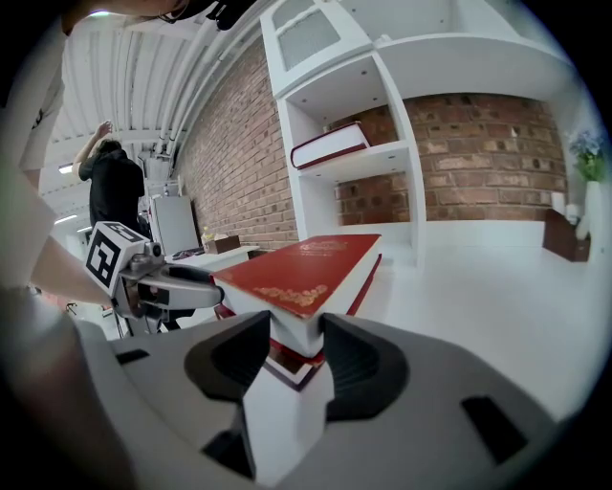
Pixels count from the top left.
Of pixel 331,207 and the shelf at 355,157, which has the smaller depth?
Answer: The shelf at 355,157
What's the straight distance from the shelf at 355,157 over to pixel 331,207?
Answer: 24.3 centimetres
how far between pixel 299,252 and pixel 353,207
Answer: 45.7 centimetres
If I drew a straight line from pixel 185,282 to pixel 410,294, how long would it be?
Answer: 33.2 centimetres
From this vantage point, how far off is pixel 185,282?
Answer: 15.6 centimetres
